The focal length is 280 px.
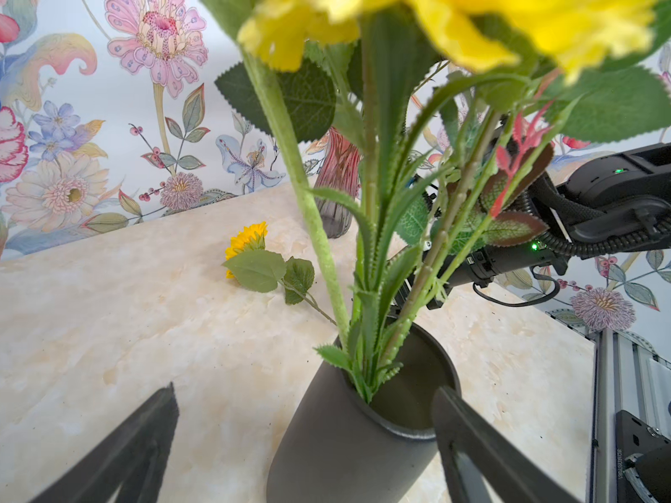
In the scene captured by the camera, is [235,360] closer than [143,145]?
Yes

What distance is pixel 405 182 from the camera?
94mm

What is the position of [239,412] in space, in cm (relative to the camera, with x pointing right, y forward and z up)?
(-10.9, 31.2, -17.0)

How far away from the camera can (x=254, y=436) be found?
299 millimetres

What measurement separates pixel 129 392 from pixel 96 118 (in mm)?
371

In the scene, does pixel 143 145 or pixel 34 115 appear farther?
pixel 143 145

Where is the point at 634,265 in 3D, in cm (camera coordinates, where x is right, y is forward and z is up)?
(54.0, 57.7, -2.3)

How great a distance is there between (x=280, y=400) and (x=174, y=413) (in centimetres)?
26.9

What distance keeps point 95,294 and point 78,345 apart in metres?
0.077

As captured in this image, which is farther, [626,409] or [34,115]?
[626,409]

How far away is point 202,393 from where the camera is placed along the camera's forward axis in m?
0.313

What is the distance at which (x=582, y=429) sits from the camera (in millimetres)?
426

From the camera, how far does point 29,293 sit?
334 mm

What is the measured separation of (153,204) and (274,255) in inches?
11.33

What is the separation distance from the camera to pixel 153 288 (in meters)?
0.396

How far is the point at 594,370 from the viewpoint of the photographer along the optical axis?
523 mm

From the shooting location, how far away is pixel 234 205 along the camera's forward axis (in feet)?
2.013
